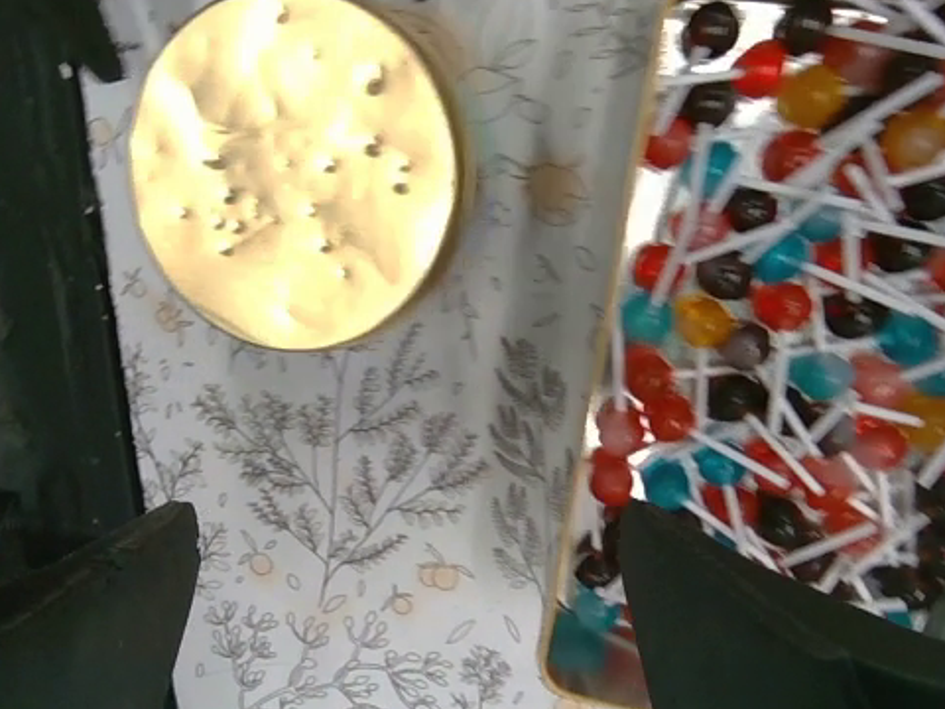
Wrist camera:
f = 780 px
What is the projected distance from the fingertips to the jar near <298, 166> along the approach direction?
Estimated 8 centimeters.
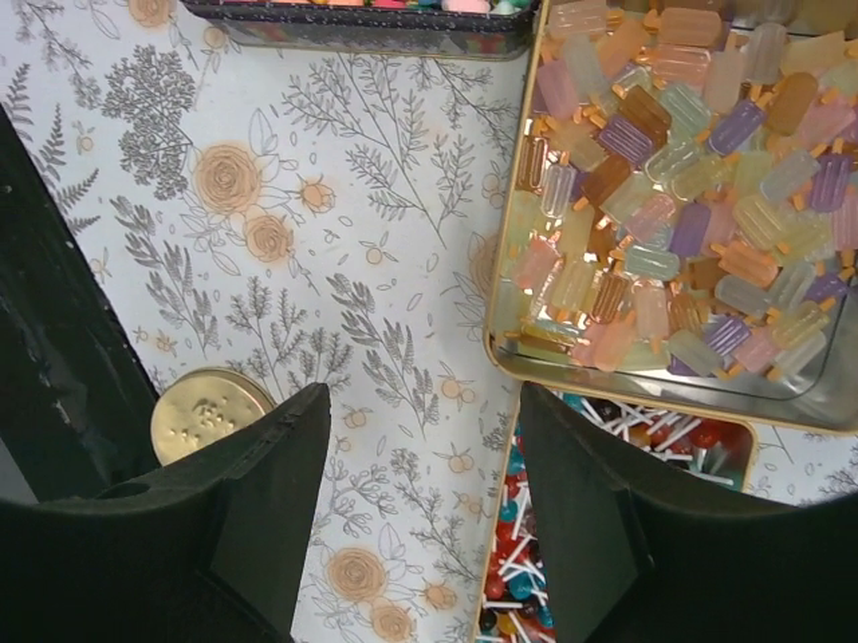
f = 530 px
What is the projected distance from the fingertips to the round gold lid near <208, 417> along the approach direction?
Estimated 8 centimeters.
